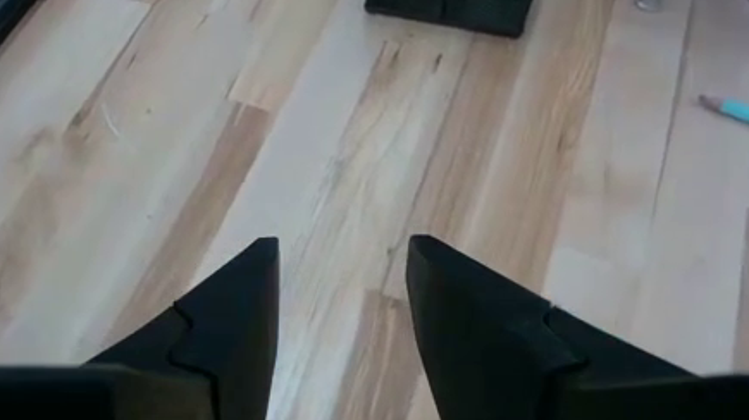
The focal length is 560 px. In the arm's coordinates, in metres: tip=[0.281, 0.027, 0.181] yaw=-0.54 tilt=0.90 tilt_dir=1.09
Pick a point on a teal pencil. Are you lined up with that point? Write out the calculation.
Teal pencil: pixel (746, 112)
Going straight down, the gripper lands at: (348, 409)
Error right in the image ≈ 0.235 m
Error up in the image ≈ 0.149 m
Image right, in the arm's axes = (cos(yaw), sin(yaw)) = (cos(-0.54), sin(-0.54)) = (0.858, -0.514)
Image up, in the arm's axes = (-sin(yaw), cos(yaw)) = (0.514, 0.858)
Move = error right · image right + error up · image up = 0.235 · (0.858, -0.514) + 0.149 · (0.514, 0.858) = (0.278, 0.007) m
Target = tip + move = (0.281, 0.027) + (0.278, 0.007) = (0.559, 0.034) m
Distance to move = √(0.278² + 0.007²) = 0.278 m
Lined up (within 0.02 m)? 0.278 ≥ 0.02, so no
